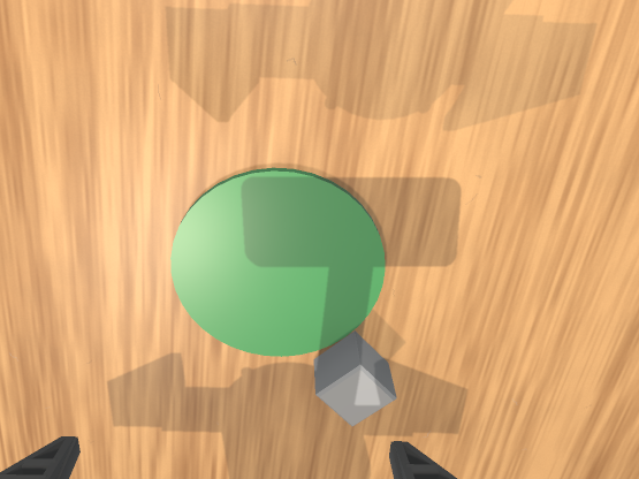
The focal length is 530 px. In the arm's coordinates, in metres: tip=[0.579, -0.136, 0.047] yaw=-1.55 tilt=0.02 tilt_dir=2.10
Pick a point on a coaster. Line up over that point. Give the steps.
Coaster: pixel (278, 261)
Spot straight below the gripper: (259, 251)
Offset right in the picture ≈ 0.009 m
Offset up in the picture ≈ -0.005 m
Picture right, in the arm's axes = (cos(yaw), sin(yaw)) = (cos(-1.55), sin(-1.55)) = (0.021, -1.000)
Picture up, in the arm's axes = (-sin(yaw), cos(yaw)) = (1.000, 0.021)
Move = offset right · picture right + offset up · picture up = 0.009 · (0.021, -1.000) + (-0.005) · (1.000, 0.021) = (-0.005, -0.009) m
Goal = tip + move = (0.579, -0.136) + (-0.005, -0.009) = (0.574, -0.145) m
Length of the move = √((-0.005)² + (-0.009)²) = 0.010 m
Already lined up (within 0.02 m)? 0.010 < 0.02, so yes
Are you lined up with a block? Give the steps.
Block: pixel (354, 379)
Spot straight below the gripper: (259, 251)
Offset right in the picture ≈ 0.045 m
Offset up in the picture ≈ -0.051 m
Picture right, in the arm's axes = (cos(yaw), sin(yaw)) = (cos(-1.55), sin(-1.55)) = (0.021, -1.000)
Picture up, in the arm's axes = (-sin(yaw), cos(yaw)) = (1.000, 0.021)
Move = offset right · picture right + offset up · picture up = 0.045 · (0.021, -1.000) + (-0.051) · (1.000, 0.021) = (-0.050, -0.046) m
Goal = tip + move = (0.579, -0.136) + (-0.050, -0.046) = (0.529, -0.182) m
Length of the move = √((-0.050)² + (-0.046)²) = 0.068 m
Lined up (within 0.02 m)? 0.068 ≥ 0.02, so no
